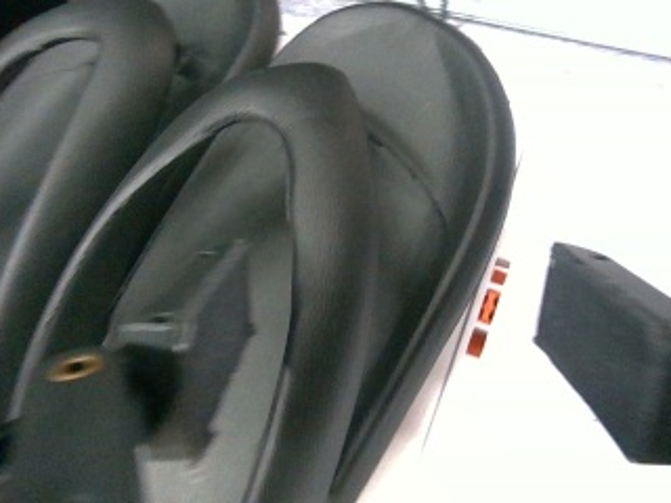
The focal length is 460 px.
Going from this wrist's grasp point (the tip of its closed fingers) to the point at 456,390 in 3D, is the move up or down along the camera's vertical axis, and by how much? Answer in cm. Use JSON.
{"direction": "down", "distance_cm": 8.8}

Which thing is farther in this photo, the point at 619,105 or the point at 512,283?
the point at 619,105

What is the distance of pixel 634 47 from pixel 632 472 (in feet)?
1.07

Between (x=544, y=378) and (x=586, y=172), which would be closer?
(x=544, y=378)

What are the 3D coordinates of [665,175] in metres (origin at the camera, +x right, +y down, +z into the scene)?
(0.241, -0.056, 0.322)

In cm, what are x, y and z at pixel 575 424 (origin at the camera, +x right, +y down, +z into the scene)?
(15.4, 11.1, 28.6)

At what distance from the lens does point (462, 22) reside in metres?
0.41

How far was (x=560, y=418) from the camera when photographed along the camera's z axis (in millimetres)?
289

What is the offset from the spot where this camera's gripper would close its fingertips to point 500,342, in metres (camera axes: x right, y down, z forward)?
(0.102, 0.057, 0.199)

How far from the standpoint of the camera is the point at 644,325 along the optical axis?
69 mm

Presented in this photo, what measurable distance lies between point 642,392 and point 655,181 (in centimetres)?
32.0

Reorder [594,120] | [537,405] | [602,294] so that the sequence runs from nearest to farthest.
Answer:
[602,294]
[537,405]
[594,120]

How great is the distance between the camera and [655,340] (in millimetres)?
67

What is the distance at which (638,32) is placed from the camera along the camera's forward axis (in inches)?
14.48

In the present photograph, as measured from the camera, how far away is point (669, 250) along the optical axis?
1.006 ft

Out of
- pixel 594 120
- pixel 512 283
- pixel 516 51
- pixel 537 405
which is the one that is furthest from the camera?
pixel 516 51

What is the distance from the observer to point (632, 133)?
34.0 cm

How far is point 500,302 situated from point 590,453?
108mm

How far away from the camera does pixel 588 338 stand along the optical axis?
86 millimetres

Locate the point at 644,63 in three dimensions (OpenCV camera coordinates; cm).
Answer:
(25.2, -15.3, 36.1)

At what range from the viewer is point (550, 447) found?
0.28 metres

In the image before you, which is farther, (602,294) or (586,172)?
(586,172)

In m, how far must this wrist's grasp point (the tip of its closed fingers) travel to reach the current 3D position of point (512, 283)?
0.24

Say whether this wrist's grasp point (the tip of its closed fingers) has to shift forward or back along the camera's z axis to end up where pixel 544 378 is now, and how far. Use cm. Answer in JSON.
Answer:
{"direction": "forward", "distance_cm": 18.6}
